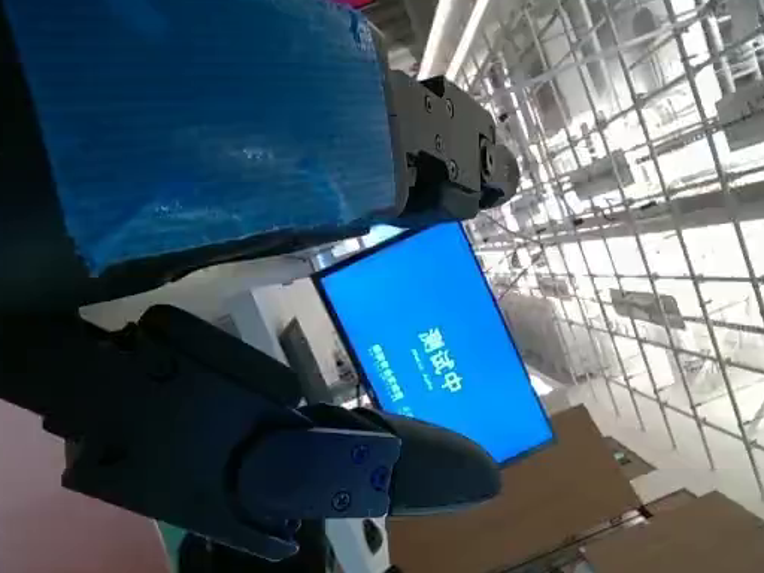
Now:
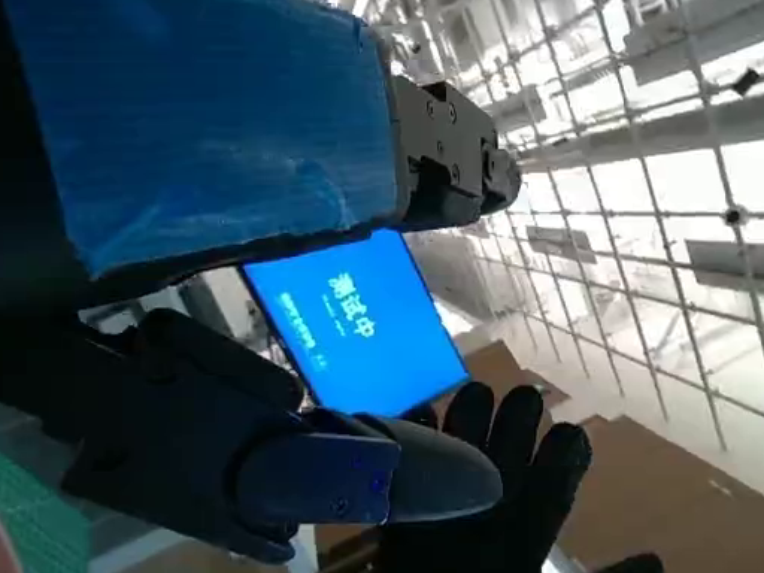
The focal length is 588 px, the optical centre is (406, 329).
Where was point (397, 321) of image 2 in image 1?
[485, 377]
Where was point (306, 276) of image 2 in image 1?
[397, 329]
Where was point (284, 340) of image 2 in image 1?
[373, 391]
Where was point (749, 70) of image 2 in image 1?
out of view
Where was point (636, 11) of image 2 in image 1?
[728, 78]
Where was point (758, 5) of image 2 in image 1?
out of view
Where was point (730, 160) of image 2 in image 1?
out of view
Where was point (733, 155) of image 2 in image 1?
out of view
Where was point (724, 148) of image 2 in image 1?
out of view
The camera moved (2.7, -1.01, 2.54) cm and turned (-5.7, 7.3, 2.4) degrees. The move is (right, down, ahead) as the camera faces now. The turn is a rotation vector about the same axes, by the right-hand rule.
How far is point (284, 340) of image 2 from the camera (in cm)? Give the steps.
In image 1: (373, 391)
Lens distortion: small
Without the rotation = (373, 391) rotated by (5.7, -7.3, -2.4) degrees = (299, 336)
Parallax in x = 299 - 284 = 15 px
Pixels from centre = 299 - 406 = -107 px
Depth = (focal length * move right - pixels from centre * move ahead) / parallax = (588 * 2.7 - (-107) * 2.54) / 15 = (1587.6 - (-271.78)) / 15 = 1859.38 / 15 = 124.0 cm
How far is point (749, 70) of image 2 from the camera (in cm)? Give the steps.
In image 1: out of view, so can't triangulate
Depth by eye ≈ 257.6 cm
